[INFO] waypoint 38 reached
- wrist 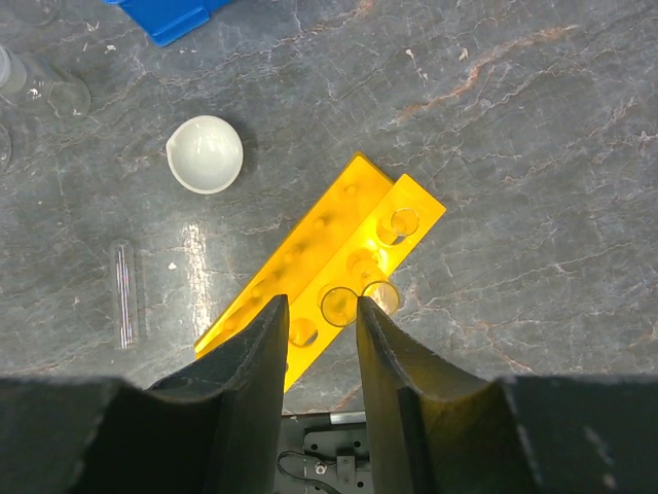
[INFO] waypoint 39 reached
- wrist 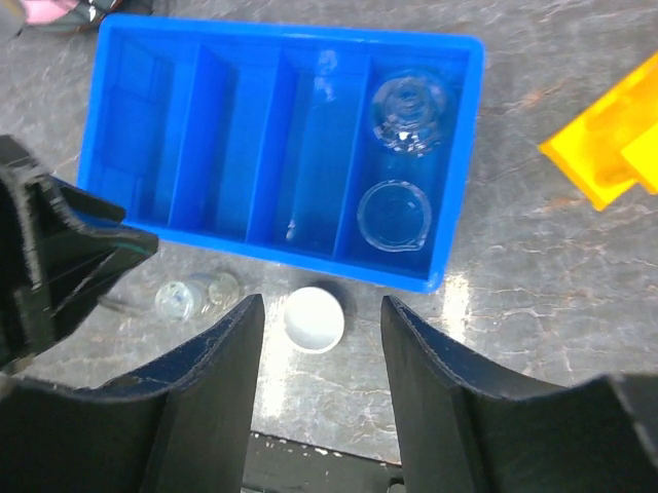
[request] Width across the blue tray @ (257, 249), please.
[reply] approximately 193 mm
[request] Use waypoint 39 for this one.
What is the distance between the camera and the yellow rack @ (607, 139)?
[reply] approximately 341 mm
